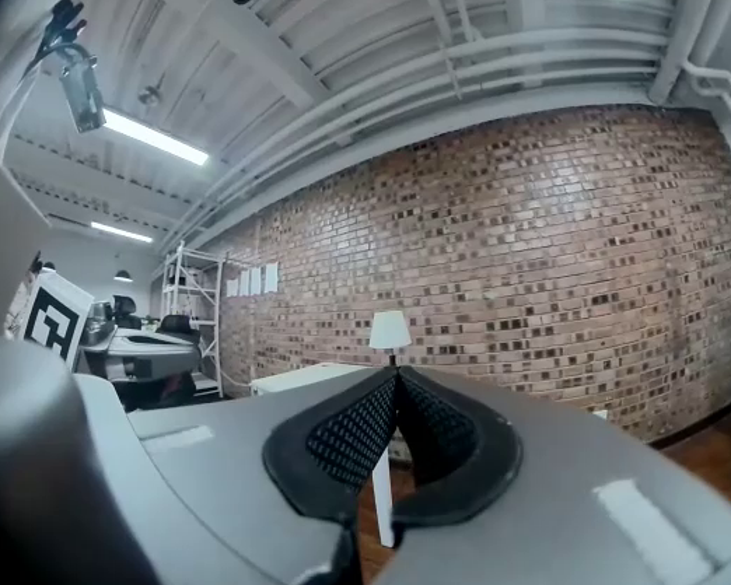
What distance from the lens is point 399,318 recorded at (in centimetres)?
104.7

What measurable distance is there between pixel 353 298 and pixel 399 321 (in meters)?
0.562

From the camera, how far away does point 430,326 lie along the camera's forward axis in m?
1.224

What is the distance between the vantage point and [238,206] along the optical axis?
275.4 cm

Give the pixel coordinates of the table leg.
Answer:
(383,507)

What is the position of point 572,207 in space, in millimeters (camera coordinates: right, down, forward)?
(1157, -447, 794)

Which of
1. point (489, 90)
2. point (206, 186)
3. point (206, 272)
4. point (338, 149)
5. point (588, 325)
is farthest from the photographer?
point (206, 272)

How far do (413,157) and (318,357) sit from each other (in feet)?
5.612

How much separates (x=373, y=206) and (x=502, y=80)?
1.299 metres

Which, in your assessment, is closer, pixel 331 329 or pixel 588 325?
pixel 588 325

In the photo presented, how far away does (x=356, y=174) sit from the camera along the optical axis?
5.342 ft

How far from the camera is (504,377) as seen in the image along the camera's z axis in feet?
3.217

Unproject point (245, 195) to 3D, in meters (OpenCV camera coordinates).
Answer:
(-1.690, -1.279, 2.584)

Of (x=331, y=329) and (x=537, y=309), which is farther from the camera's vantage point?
(x=331, y=329)

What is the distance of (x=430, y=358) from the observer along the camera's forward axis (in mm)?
1210

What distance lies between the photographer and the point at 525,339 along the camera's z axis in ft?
3.068

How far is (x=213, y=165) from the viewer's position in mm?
2266

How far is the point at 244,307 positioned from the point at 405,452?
214.4cm
